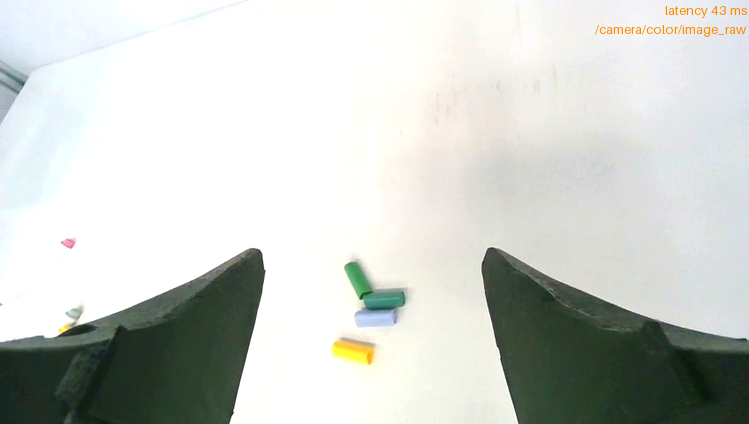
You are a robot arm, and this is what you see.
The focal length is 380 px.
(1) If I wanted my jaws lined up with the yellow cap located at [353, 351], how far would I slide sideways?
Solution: 0.6in to the left
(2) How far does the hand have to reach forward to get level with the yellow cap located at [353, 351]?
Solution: ~0.6in
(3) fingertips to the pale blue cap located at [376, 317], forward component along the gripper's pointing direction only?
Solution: ~1.5in
